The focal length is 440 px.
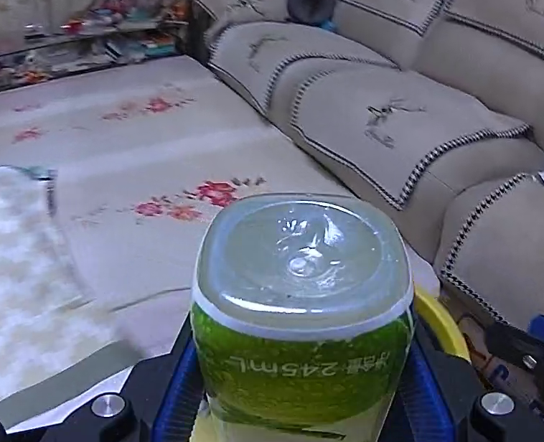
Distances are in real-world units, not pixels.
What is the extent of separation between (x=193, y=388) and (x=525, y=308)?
892 millimetres

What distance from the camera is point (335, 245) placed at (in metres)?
0.102

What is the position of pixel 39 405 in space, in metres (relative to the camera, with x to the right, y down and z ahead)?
(-0.144, 0.113, 0.228)

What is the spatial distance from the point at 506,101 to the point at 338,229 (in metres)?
1.471

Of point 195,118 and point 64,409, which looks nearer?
point 64,409

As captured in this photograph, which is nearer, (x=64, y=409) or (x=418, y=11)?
(x=64, y=409)

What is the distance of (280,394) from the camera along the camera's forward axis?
0.094m

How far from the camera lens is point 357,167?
1223mm

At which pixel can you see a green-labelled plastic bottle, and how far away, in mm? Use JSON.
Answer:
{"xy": [300, 344], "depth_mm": 87}

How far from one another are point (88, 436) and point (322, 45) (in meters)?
1.779

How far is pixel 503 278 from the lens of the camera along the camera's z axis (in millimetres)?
834

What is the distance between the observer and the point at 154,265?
1063 mm

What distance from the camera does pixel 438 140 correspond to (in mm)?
1056

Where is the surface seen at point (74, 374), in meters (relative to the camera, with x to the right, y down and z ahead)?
(-0.127, 0.098, 0.250)

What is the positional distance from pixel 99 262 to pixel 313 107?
802 millimetres

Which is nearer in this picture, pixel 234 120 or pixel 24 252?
pixel 24 252

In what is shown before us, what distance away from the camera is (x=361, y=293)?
3.60 inches

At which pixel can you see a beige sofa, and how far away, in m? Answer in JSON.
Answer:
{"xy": [443, 114], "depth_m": 1.166}

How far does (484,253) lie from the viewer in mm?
872

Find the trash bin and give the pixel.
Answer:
(436, 322)
